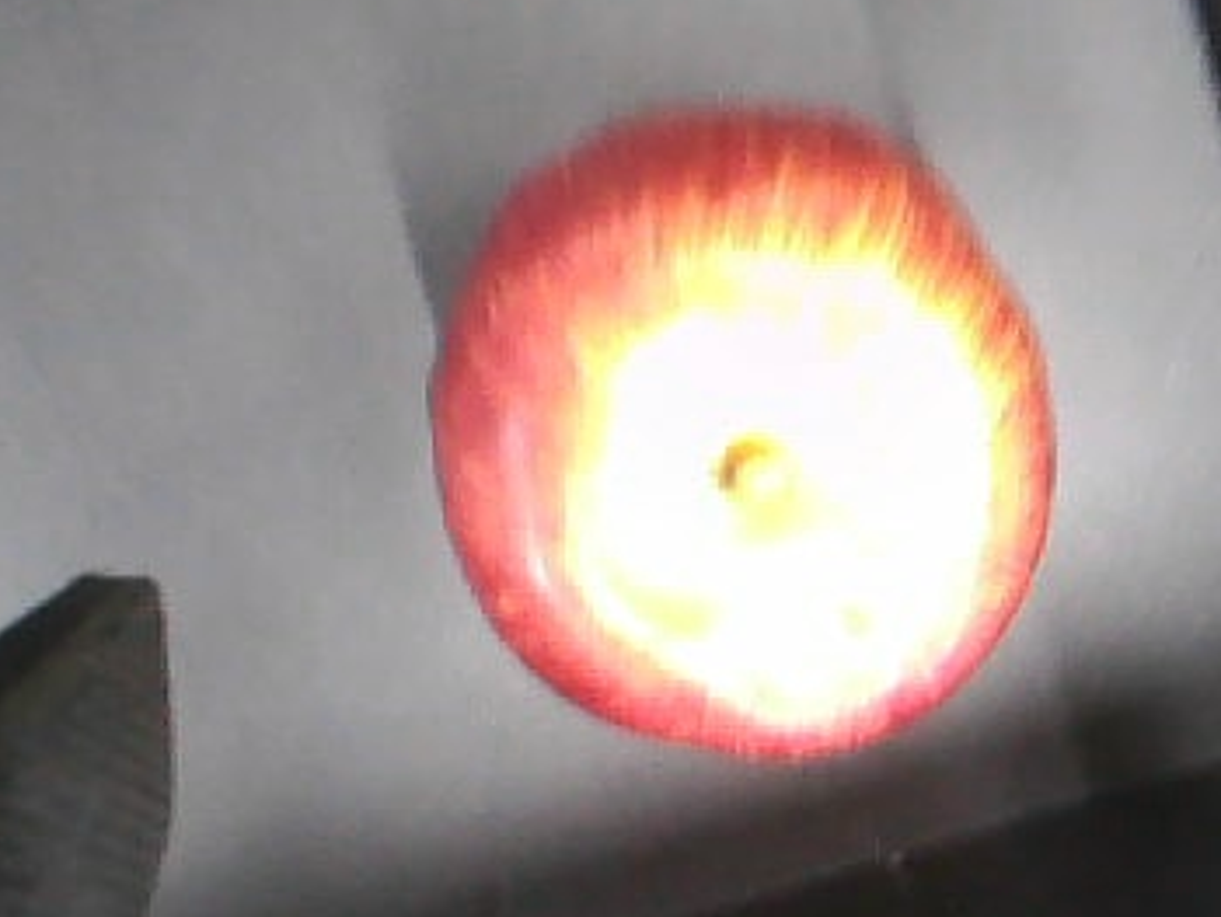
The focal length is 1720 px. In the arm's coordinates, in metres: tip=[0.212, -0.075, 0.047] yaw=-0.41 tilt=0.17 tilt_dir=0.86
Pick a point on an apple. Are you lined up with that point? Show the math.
Apple: at (741, 385)
Where the gripper would land: (709, 421)
Gap right in the picture ≈ 0.004 m
Gap up in the picture ≈ 0.004 m
Picture right, in the arm's axes = (cos(yaw), sin(yaw)) = (cos(-0.41), sin(-0.41)) = (0.917, -0.399)
Picture up, in the arm's axes = (-sin(yaw), cos(yaw)) = (0.399, 0.917)
Move = gap right × picture right + gap up × picture up = 0.004 × (0.917, -0.399) + 0.004 × (0.399, 0.917) = (0.005, 0.002) m
New position = tip + move = (0.212, -0.075) + (0.005, 0.002) = (0.217, -0.073) m
Distance to move = √(0.005² + 0.002²) = 0.005 m
Lined up (within 0.02 m)? 0.005 < 0.02, so yes
